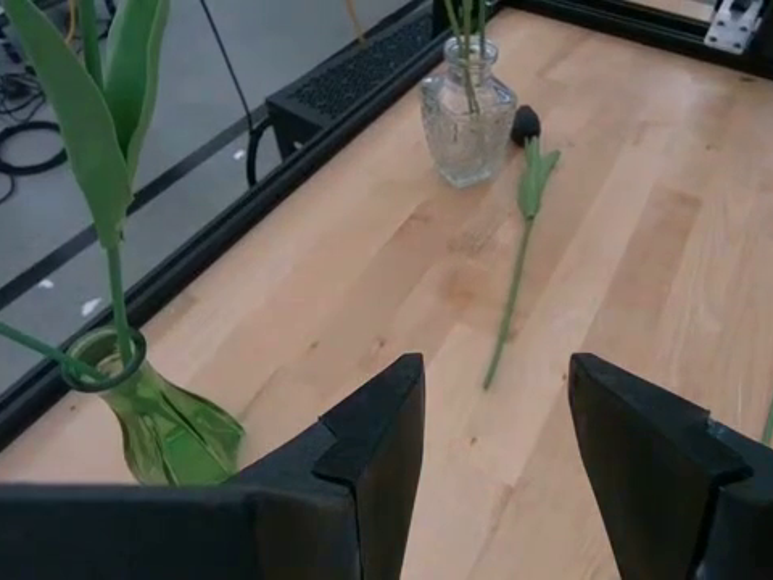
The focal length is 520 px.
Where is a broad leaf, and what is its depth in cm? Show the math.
Pixel: (68, 86)
Edges: (58, 124), (104, 105)
Size in pixels = √((104 − 58)² + (124 − 105)²) = 50 px
True size ≈ 1.6 cm
Depth = focal length × true size / size in pixels = 520 × 1.6 / 50 = 16.6 cm
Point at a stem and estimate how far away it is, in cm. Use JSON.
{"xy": [522, 248], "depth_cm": 46.2}
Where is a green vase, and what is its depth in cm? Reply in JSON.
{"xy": [182, 435], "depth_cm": 29.4}
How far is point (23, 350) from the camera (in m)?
1.34
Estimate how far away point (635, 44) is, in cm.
70.0
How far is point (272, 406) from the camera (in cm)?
36.3
